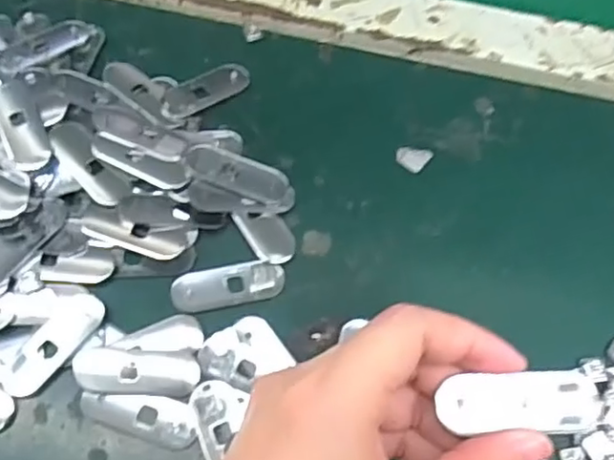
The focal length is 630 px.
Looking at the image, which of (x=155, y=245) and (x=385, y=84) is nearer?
(x=155, y=245)

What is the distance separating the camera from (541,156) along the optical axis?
32.7cm

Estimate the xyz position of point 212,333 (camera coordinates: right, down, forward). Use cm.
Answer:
(-4.1, 4.5, 27.3)

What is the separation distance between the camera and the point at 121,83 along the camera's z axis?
1.059 feet

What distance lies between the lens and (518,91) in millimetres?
345

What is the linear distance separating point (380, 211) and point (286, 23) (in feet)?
0.406

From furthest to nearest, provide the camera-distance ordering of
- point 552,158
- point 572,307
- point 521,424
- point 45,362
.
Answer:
1. point 552,158
2. point 572,307
3. point 45,362
4. point 521,424

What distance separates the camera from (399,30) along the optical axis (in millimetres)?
352

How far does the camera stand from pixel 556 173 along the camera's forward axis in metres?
0.322

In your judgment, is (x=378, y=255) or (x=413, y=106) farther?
(x=413, y=106)

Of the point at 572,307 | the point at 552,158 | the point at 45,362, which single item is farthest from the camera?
the point at 552,158

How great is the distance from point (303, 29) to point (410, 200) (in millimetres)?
117

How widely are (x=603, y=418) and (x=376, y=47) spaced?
216mm

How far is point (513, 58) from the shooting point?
350mm

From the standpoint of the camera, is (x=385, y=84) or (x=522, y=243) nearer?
(x=522, y=243)

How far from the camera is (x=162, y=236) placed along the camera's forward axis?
28.9cm

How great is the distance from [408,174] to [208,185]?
0.327 ft

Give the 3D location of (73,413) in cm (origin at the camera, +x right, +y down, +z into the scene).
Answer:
(-9.7, 7.6, 25.8)

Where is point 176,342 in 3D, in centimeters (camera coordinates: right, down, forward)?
(-5.7, 4.9, 27.1)

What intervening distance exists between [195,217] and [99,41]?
0.404 ft

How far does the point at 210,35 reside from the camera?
0.349 metres

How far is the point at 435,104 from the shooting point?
338 mm

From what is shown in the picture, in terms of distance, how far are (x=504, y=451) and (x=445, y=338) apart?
3.7 centimetres
